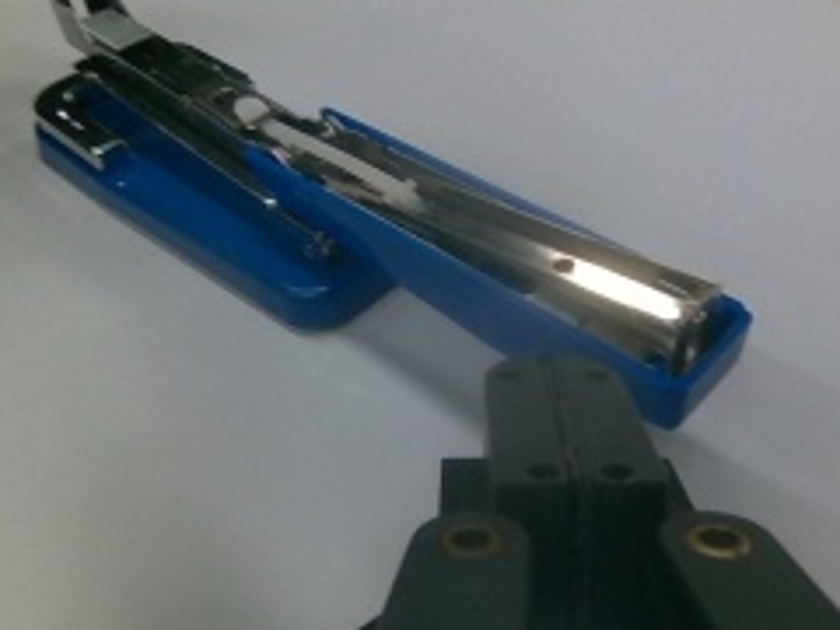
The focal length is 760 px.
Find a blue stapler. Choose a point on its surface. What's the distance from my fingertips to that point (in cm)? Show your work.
Where the fingertips would meet: at (538, 414), depth ≈ 11.2 cm
Blue stapler: at (316, 211), depth ≈ 16.7 cm
Forward = object depth − fingertip depth = 16.7 − 11.2 = 5.5 cm
Right of the fingertips ≈ -4.4 cm
Down from the fingertips ≈ -4.1 cm
Straight-line distance = √(forward² + right² + down²) = √(5.5² + (-4.4)² + (-4.1)²) = 8.1 cm
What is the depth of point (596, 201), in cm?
20.7
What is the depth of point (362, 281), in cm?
17.6
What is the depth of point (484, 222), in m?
0.148
